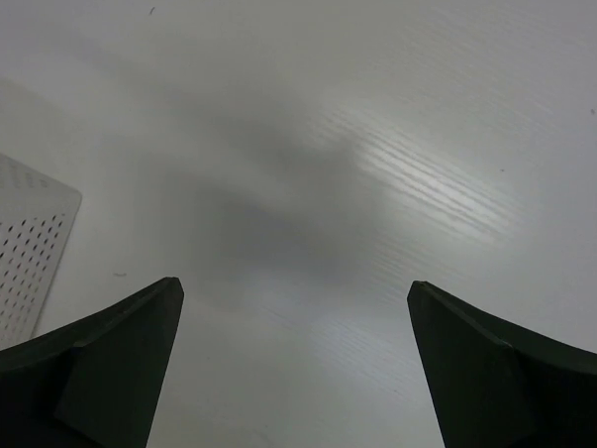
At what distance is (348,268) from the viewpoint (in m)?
0.277

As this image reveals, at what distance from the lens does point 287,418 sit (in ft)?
0.995

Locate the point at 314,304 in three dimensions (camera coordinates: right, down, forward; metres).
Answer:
(0.012, 0.059, 0.285)

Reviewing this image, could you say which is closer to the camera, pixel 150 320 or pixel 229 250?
pixel 150 320

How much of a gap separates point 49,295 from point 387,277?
0.265 metres

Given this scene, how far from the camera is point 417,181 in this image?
26.2cm

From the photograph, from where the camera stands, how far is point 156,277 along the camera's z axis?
0.294 metres

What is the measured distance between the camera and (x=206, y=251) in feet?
0.939

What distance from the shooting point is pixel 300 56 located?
257 mm

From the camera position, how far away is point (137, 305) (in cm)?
11.1

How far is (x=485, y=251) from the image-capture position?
0.266m

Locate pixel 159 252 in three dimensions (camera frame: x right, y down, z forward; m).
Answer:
(-0.103, 0.021, 0.290)

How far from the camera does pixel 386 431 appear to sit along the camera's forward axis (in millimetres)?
297

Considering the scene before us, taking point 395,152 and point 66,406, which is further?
point 395,152

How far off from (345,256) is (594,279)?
0.170 meters

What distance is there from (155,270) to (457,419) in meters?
0.244

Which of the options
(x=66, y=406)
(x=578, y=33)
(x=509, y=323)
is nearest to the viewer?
(x=66, y=406)

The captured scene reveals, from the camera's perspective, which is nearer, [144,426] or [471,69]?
[144,426]

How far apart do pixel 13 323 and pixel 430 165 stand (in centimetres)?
31.5

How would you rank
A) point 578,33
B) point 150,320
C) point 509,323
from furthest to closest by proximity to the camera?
point 578,33 > point 150,320 > point 509,323

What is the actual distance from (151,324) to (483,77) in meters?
0.242

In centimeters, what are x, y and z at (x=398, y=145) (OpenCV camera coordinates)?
(6.6, -5.2, 26.0)

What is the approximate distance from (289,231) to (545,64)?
0.195m
